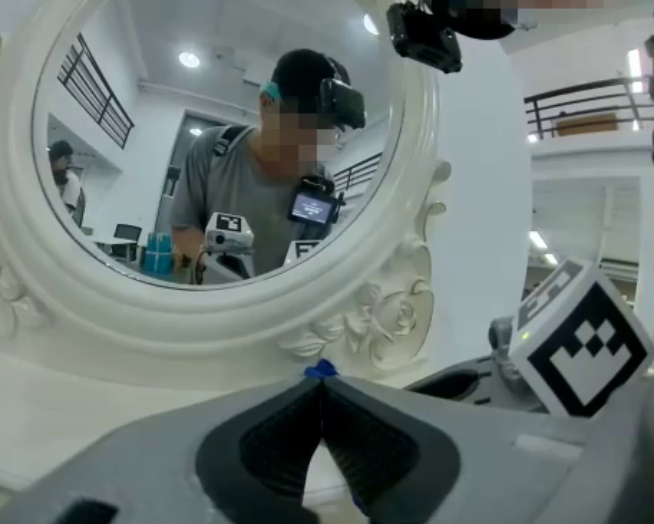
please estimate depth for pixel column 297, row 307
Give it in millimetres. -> 231 millimetres.
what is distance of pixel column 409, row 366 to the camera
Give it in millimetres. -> 340 millimetres.
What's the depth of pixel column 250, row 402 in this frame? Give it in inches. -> 2.7 inches.
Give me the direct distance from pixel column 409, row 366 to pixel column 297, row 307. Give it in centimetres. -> 24.4 centimetres.
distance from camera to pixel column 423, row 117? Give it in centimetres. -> 31.4 centimetres.
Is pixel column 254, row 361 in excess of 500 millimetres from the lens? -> No.
